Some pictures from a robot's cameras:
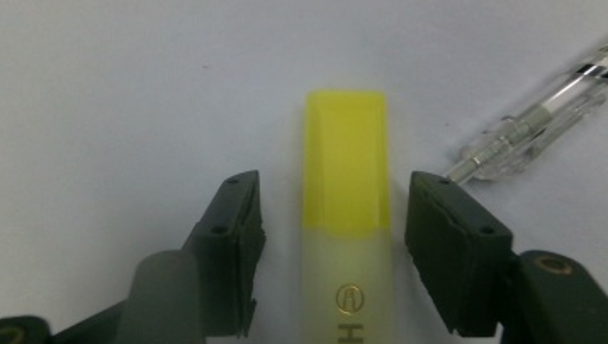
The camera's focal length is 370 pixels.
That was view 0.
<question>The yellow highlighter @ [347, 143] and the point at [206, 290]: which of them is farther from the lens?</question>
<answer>yellow highlighter @ [347, 143]</answer>
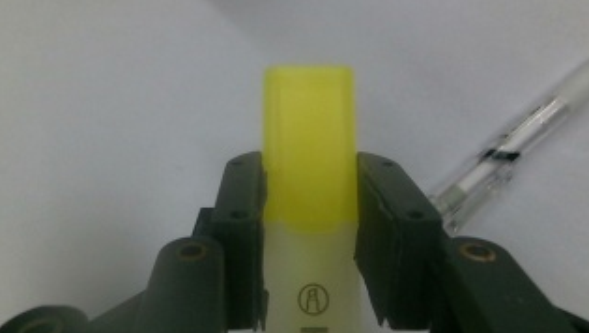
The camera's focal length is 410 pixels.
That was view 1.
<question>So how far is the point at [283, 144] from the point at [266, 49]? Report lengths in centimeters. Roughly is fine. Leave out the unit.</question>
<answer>10</answer>
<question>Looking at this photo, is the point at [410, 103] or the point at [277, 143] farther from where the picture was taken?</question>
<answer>point at [410, 103]</answer>
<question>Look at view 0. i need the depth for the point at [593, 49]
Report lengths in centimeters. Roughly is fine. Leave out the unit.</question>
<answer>12</answer>
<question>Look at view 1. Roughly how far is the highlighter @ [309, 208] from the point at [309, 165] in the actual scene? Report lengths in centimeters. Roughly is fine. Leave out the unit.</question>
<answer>1</answer>
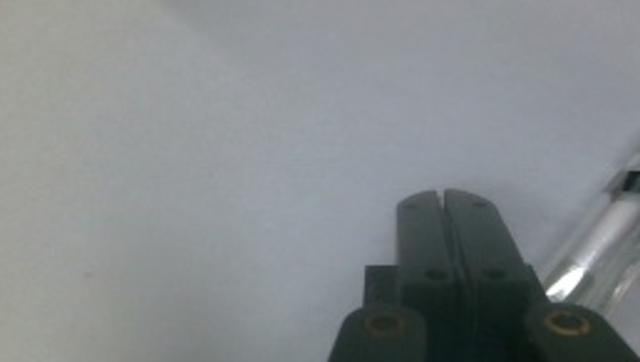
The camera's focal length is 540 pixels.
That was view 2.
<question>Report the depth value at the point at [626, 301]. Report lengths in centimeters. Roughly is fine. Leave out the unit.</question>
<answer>10</answer>
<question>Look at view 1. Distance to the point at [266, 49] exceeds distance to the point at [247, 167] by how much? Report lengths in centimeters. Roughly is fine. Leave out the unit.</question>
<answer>9</answer>
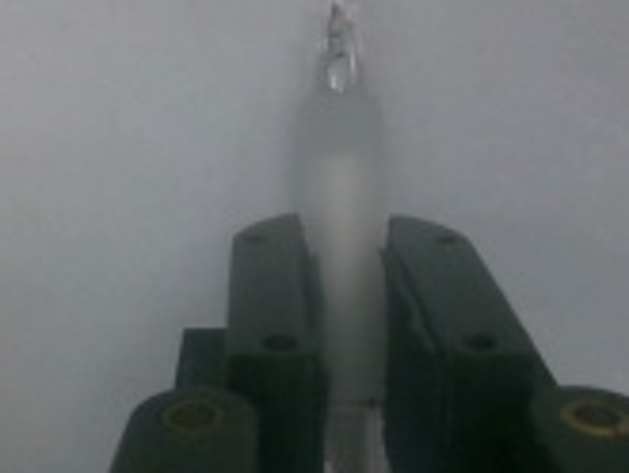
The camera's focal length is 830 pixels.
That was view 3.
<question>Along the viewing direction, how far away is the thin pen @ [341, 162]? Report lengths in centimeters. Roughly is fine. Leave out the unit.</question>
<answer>9</answer>
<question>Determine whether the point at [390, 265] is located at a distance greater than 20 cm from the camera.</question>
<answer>No.</answer>
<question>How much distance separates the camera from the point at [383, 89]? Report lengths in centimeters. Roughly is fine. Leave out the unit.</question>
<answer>12</answer>
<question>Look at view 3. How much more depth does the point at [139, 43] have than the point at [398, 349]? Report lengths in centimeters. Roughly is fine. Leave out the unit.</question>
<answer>3</answer>
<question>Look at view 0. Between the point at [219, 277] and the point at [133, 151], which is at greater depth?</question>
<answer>point at [133, 151]</answer>
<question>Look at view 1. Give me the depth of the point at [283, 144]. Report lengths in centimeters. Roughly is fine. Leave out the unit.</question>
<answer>9</answer>
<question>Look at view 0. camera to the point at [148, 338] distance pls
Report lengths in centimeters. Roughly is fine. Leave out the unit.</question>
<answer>5</answer>
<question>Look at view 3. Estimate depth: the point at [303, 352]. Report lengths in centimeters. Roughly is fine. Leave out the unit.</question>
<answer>7</answer>
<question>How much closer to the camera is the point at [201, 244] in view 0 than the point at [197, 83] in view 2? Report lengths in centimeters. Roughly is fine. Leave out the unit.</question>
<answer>8</answer>
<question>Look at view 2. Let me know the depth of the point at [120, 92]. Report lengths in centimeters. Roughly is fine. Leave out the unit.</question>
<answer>15</answer>
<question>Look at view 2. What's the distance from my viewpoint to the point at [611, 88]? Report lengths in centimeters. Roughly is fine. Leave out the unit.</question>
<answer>11</answer>
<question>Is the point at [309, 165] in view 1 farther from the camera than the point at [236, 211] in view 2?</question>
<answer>No.</answer>
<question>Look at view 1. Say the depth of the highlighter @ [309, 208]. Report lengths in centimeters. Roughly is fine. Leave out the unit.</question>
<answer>8</answer>
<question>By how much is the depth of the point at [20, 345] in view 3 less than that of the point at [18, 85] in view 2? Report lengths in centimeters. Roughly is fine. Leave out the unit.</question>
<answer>5</answer>
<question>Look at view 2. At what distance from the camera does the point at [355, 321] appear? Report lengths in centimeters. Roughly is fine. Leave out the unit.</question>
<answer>7</answer>
